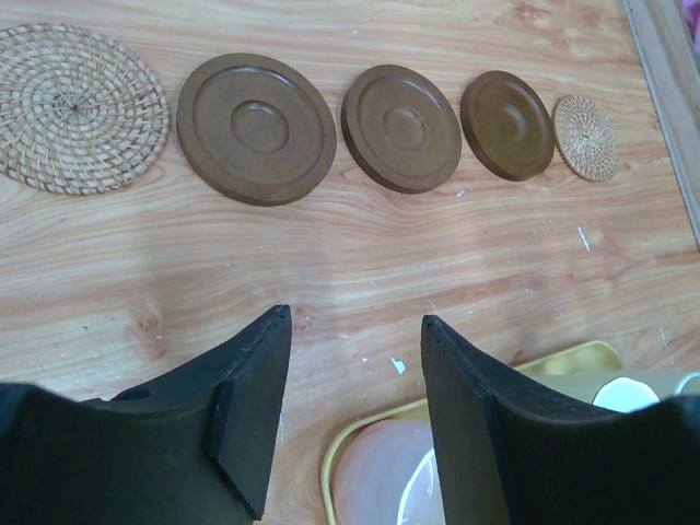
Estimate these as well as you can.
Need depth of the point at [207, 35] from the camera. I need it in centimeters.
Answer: Around 29.8 cm
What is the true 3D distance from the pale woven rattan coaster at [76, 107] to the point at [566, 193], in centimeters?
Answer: Around 42.1 cm
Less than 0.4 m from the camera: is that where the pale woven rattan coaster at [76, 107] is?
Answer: Yes
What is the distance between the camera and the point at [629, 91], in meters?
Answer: Around 0.524 m
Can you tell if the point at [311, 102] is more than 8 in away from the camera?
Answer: Yes
